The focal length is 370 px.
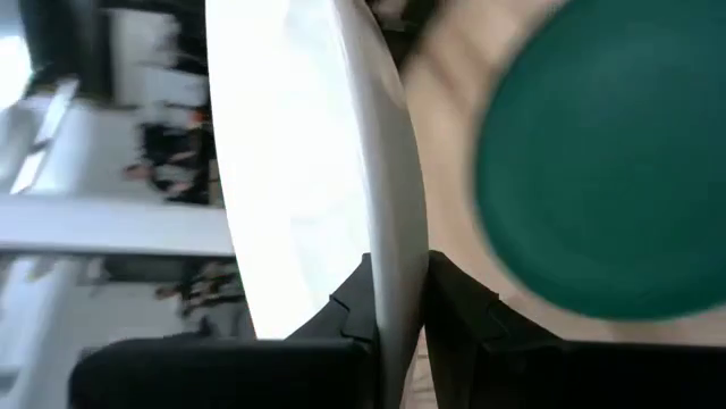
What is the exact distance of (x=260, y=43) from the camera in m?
0.18

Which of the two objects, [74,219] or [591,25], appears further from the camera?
[74,219]

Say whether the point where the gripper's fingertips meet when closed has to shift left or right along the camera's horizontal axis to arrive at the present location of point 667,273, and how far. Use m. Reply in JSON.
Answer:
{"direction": "right", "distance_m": 0.186}

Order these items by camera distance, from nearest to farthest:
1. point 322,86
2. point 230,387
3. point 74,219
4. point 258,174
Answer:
1. point 230,387
2. point 322,86
3. point 258,174
4. point 74,219

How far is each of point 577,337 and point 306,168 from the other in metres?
0.27

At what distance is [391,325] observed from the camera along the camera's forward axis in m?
0.07

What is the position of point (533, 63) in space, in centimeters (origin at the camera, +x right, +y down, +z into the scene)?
(15.9, -13.8, 34.7)

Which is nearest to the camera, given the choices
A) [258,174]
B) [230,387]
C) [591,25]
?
[230,387]

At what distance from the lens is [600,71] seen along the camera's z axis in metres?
0.30

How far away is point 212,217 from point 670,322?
3.414 feet

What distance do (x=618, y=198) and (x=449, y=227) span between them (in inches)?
8.27

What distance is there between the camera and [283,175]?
0.20m

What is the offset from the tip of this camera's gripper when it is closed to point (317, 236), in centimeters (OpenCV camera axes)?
(-3.5, -0.5, 7.2)

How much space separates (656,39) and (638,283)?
0.18 meters

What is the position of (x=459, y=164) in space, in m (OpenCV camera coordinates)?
(0.117, -0.055, 0.462)

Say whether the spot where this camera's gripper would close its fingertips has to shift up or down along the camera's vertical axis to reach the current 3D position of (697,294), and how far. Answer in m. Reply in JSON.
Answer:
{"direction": "down", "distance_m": 0.032}

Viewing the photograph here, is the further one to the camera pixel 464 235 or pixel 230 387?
pixel 464 235

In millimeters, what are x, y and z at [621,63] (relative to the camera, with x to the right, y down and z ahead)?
(200, -114, 285)

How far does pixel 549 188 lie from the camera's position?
1.089 ft

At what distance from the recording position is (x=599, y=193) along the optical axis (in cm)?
29.2

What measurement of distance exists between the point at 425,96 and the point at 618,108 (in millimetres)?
302

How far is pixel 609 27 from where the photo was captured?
290 mm

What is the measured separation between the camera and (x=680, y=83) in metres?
0.25

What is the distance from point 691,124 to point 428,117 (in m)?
0.33

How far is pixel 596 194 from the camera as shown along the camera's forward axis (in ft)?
0.96

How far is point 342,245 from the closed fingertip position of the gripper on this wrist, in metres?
0.06

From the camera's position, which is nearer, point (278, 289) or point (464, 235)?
point (278, 289)
